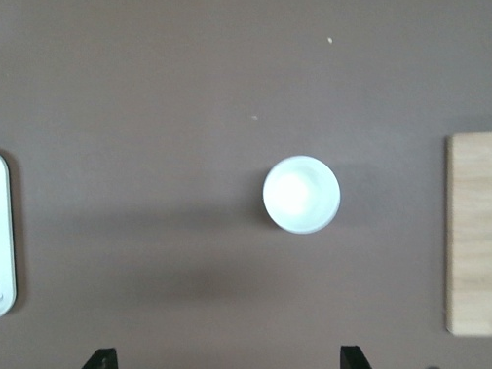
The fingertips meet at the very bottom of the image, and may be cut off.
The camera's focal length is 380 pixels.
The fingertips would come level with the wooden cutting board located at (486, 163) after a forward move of 10.8 in.
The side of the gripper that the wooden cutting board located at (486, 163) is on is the right.
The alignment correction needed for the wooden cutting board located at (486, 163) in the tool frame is 11.1 in to the right and 3.5 in up.
